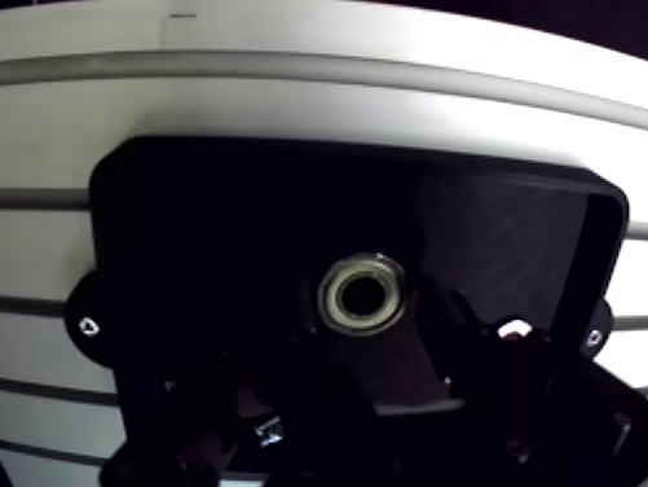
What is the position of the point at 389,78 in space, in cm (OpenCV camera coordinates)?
(2.4, -5.7, 16.6)

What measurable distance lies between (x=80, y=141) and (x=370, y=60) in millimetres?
107

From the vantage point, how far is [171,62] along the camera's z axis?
0.515 feet

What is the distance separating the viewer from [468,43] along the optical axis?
0.516 ft

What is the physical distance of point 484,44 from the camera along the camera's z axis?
158mm

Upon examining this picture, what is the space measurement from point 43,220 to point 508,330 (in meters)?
0.196

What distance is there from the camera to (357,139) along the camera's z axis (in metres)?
0.170

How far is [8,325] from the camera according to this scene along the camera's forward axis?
0.623 ft

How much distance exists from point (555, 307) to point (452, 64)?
0.113 meters

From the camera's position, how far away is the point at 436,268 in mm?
187

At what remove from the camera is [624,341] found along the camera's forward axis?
223 millimetres

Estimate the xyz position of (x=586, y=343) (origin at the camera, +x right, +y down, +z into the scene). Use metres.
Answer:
(0.123, 0.046, 0.205)

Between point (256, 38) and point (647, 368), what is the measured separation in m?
0.262

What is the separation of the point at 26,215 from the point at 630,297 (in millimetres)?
274

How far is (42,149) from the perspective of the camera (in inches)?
6.28

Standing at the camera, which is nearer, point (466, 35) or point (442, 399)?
point (466, 35)

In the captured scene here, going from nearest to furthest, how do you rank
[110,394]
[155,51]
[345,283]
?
[155,51], [345,283], [110,394]

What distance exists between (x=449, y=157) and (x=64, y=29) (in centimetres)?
14.1

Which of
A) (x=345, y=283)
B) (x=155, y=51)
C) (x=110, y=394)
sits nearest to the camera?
(x=155, y=51)

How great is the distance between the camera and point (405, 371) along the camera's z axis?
204 mm

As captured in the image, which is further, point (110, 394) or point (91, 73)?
point (110, 394)

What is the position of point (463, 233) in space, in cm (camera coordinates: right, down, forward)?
(5.3, -0.4, 18.2)
